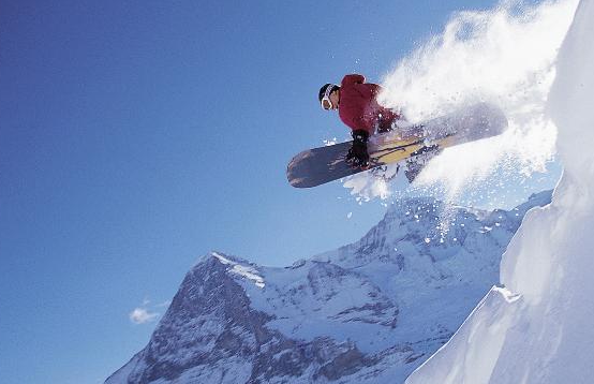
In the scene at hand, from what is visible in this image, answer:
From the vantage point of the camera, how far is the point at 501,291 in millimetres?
3754

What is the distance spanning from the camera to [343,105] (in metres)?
9.13

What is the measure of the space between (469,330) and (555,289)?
1.24 metres

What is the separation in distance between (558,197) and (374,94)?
6063mm

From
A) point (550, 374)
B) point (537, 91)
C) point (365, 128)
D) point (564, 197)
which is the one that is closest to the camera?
point (550, 374)

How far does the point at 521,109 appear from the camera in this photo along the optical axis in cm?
845

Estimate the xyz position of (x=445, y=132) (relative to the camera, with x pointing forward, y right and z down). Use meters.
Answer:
(10.20, 3.27, -1.31)

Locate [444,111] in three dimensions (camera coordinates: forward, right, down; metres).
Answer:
(10.09, 3.22, -1.76)

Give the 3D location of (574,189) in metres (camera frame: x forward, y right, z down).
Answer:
(3.13, 1.91, -0.02)

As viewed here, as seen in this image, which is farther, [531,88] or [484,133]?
[484,133]

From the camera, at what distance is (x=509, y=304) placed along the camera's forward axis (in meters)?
3.49

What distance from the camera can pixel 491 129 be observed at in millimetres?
9584

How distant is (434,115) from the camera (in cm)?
1020

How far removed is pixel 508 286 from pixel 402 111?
21.9 ft

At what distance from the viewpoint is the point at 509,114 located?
8869 millimetres

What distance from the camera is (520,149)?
814cm

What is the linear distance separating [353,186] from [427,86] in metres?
3.36

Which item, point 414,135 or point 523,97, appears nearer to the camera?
point 523,97

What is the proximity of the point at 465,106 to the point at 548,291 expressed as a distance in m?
7.49

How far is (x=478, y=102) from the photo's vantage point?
31.3 ft

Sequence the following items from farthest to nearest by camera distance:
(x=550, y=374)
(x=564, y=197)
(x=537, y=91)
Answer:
(x=537, y=91) → (x=564, y=197) → (x=550, y=374)

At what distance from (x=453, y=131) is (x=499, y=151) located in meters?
1.07
